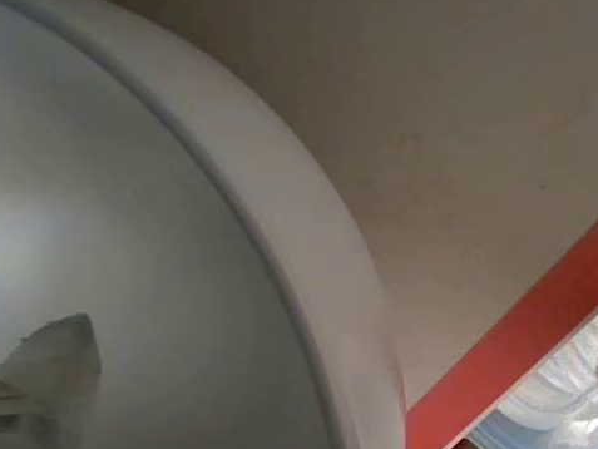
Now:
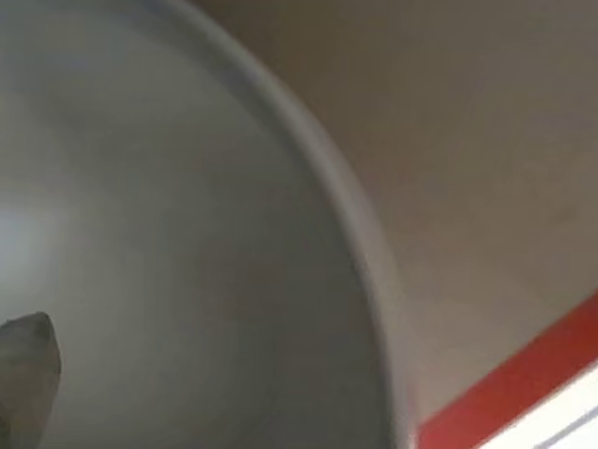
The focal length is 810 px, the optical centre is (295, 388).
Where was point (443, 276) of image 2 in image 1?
[447, 208]
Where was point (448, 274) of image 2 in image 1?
[451, 205]
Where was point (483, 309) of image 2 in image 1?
[495, 237]
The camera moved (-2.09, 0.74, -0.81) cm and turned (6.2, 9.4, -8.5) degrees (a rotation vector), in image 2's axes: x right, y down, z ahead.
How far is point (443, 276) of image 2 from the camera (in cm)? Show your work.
Match in image 1: (447, 208)
Lens distortion: small
With the camera's turn undone = (447, 208) rotated by (-6.2, -9.4, 8.5) degrees = (329, 314)
Parallax in x = 329 - 443 = -114 px
Pixels from centre = 329 - 295 = 34 px
Depth = (focal length * move right - pixels from centre * move ahead) / parallax = (810 * (-2.09) - 34 * (-0.81)) / (-114) = (-1692.9 - (-27.54)) / (-114) = -1665.36 / (-114) = 14.6 cm
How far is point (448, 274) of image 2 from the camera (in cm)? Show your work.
Match in image 1: (451, 205)
Lens distortion: small
With the camera's turn undone = (451, 205) rotated by (-6.2, -9.4, 8.5) degrees = (333, 312)
Parallax in x = 333 - 448 = -115 px
Pixels from centre = 333 - 295 = 38 px
Depth = (focal length * move right - pixels from centre * move ahead) / parallax = (810 * (-2.09) - 38 * (-0.81)) / (-115) = (-1692.9 - (-30.78)) / (-115) = -1662.12 / (-115) = 14.5 cm
